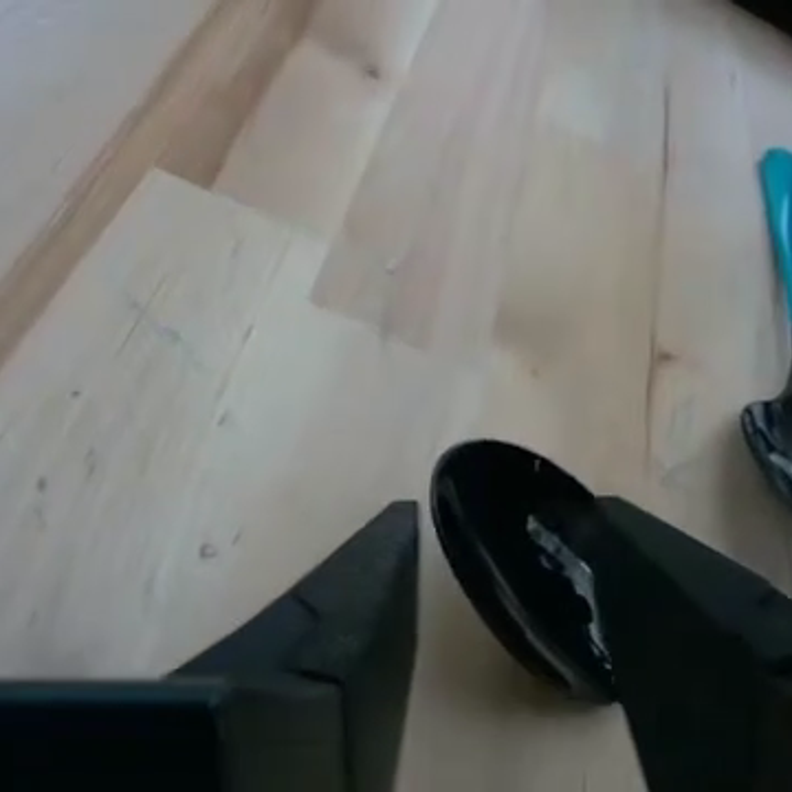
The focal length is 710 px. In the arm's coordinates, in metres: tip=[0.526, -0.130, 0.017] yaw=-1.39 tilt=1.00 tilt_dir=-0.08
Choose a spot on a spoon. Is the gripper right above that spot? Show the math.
Spoon: pixel (524, 570)
Going straight down, the gripper lands at: (490, 543)
Gap right in the picture: about 0.007 m
Gap up in the picture: about -0.002 m
Picture right, in the arm's axes = (cos(yaw), sin(yaw)) = (cos(-1.39), sin(-1.39)) = (0.180, -0.984)
Picture up, in the arm's axes = (-sin(yaw), cos(yaw)) = (0.984, 0.180)
Move = gap right * picture right + gap up * picture up = 0.007 * (0.180, -0.984) + (-0.002) * (0.984, 0.180) = (-0.001, -0.007) m
New position = tip + move = (0.526, -0.130) + (-0.001, -0.007) = (0.525, -0.137) m
Distance to move = sqrt((-0.001)^2 + (-0.007)^2) = 0.007 m
Lined up (within 0.02 m)? 0.007 < 0.02, so yes
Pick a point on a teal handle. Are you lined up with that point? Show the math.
Teal handle: pixel (786, 221)
Going straight down, the gripper lands at: (490, 543)
Gap right in the picture: about 0.130 m
Gap up in the picture: about 0.152 m
Picture right, in the arm's axes = (cos(yaw), sin(yaw)) = (cos(-1.39), sin(-1.39)) = (0.180, -0.984)
Picture up, in the arm's axes = (-sin(yaw), cos(yaw)) = (0.984, 0.180)
Move = gap right * picture right + gap up * picture up = 0.130 * (0.180, -0.984) + 0.152 * (0.984, 0.180) = (0.173, -0.101) m
New position = tip + move = (0.526, -0.130) + (0.173, -0.101) = (0.699, -0.231) m
Distance to move = sqrt(0.173^2 + (-0.101)^2) = 0.200 m
Lined up (within 0.02 m)? 0.200 >= 0.02, so no
